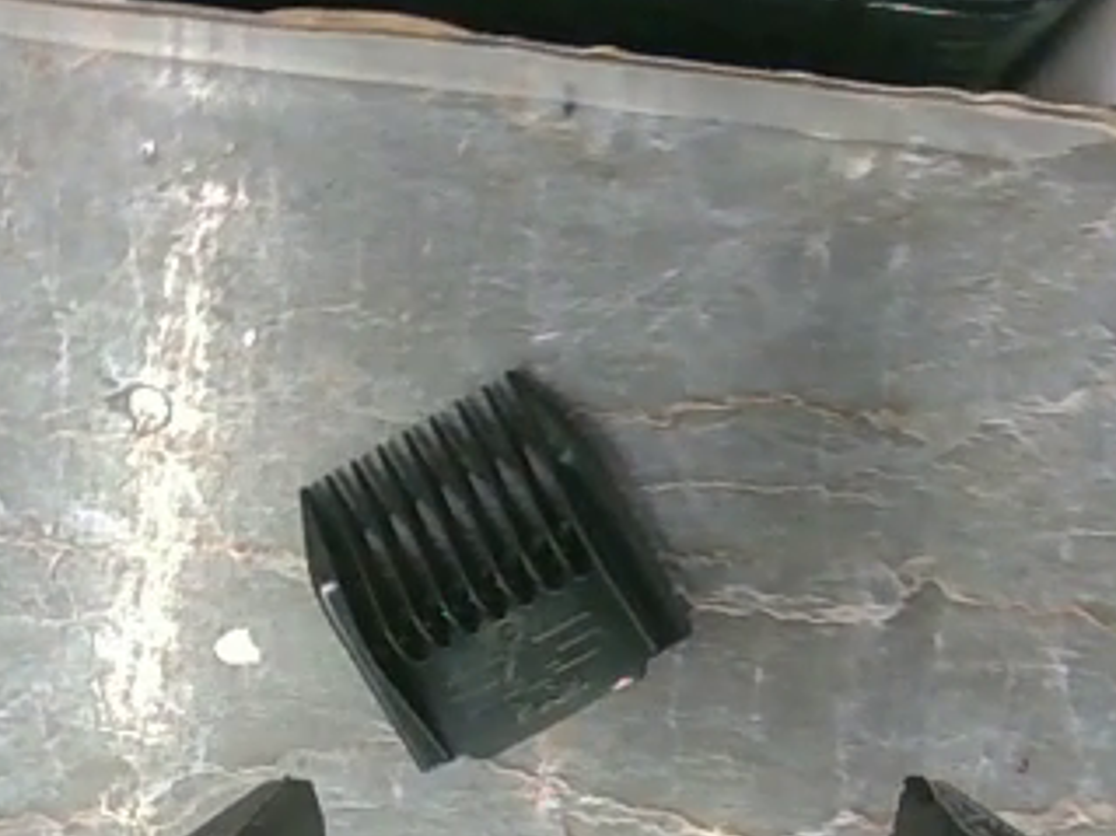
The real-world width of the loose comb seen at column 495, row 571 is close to five centimetres.
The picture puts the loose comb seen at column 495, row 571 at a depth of twenty-one centimetres.
